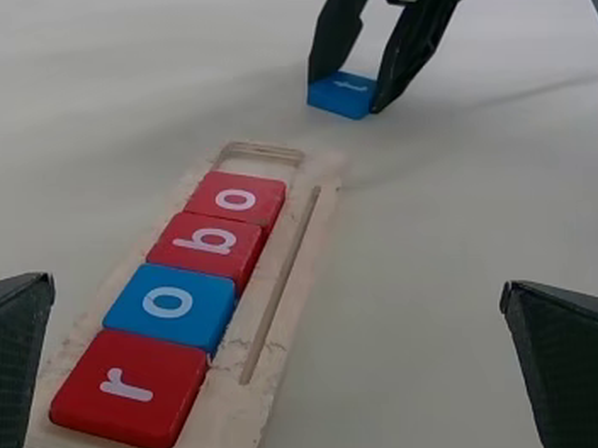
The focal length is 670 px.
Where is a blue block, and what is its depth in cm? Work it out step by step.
Position in the image: (174, 306)
Edge pixels: (121, 292), (228, 317)
Span in pixels = √((228 - 121)² + (317 - 292)²) = 110 px
True span ≈ 3.4 cm
Distance = focal length · true span / span in pixels = 670 · 3.4 / 110 = 20.7 cm
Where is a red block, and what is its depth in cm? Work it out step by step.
Position in the image: (128, 392)
Edge pixels: (72, 371), (192, 404)
Span in pixels = √((192 - 72)² + (404 - 371)²) = 124 px
True span ≈ 3.4 cm
Distance = focal length · true span / span in pixels = 670 · 3.4 / 124 = 18.4 cm
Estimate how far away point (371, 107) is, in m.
0.327
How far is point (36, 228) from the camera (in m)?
0.253
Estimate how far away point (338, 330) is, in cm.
21.0
